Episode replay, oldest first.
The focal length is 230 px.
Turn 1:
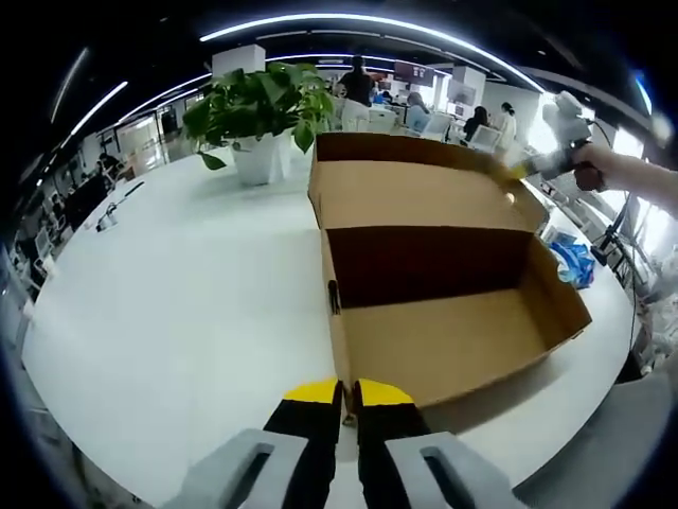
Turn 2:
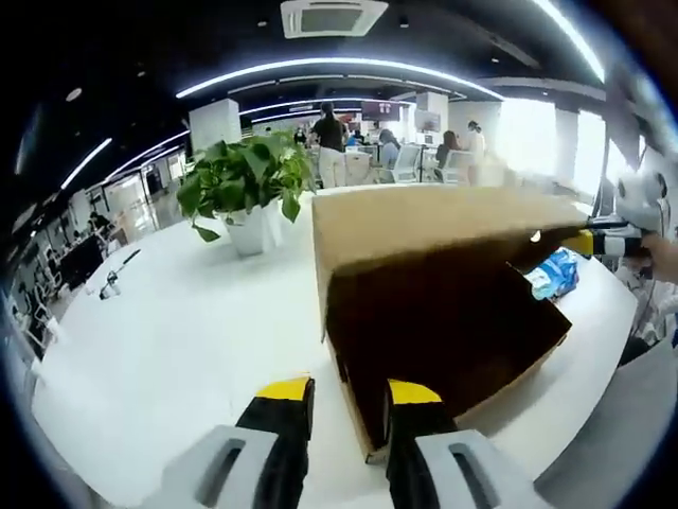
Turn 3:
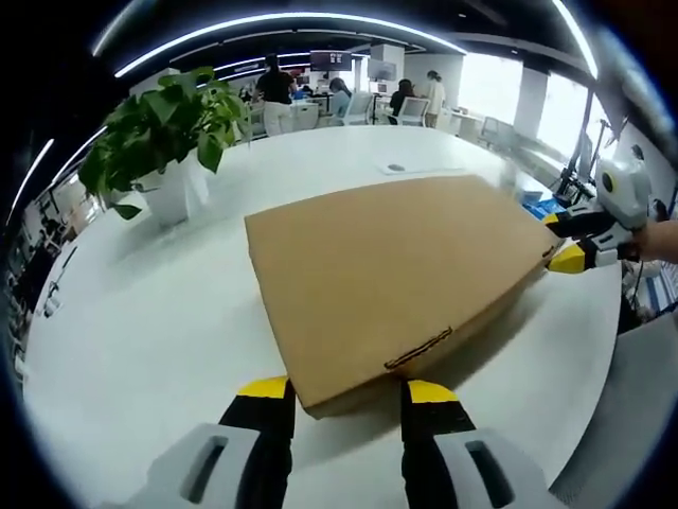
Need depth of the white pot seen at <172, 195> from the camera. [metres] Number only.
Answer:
0.292
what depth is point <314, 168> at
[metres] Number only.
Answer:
0.465
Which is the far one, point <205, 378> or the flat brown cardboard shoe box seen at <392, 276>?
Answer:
point <205, 378>
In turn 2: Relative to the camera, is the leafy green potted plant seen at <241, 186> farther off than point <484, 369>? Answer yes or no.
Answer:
yes
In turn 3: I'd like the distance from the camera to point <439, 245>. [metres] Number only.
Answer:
0.141
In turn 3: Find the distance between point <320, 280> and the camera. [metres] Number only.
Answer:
0.122
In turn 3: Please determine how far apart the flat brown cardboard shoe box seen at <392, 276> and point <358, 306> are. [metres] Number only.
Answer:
0.028
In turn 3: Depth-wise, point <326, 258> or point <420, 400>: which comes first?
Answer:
point <420, 400>
